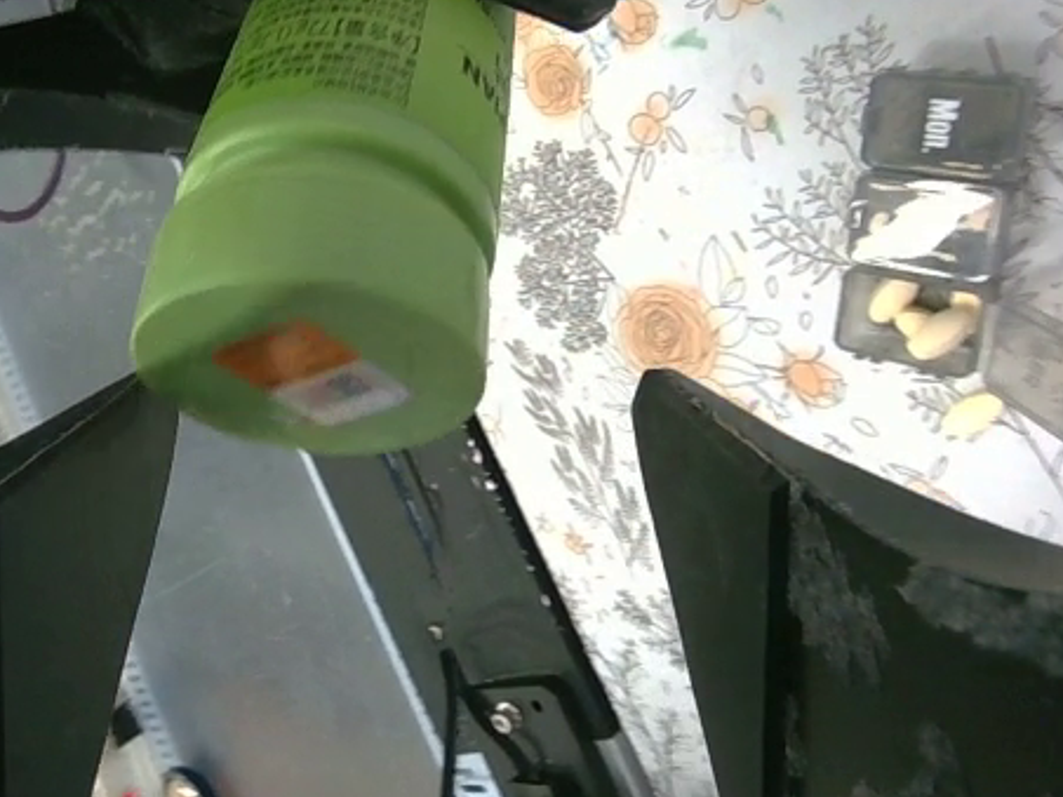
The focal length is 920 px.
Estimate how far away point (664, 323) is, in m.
0.347
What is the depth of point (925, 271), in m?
0.260
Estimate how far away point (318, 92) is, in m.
0.130
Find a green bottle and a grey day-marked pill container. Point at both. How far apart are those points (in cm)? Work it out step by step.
Green bottle: at (313, 302), depth ≈ 11.5 cm
Grey day-marked pill container: at (934, 123), depth ≈ 25.0 cm
Offset in the image plane ≈ 16.2 cm
Depth offset = 25.0 - 11.5 = 13.5 cm
Straight-line distance = sqrt(offset in the image plane^2 + depth offset^2) = sqrt(16.2^2 + 13.5^2) = 21.1 cm
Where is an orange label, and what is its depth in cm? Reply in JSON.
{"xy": [292, 353], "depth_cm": 12.3}
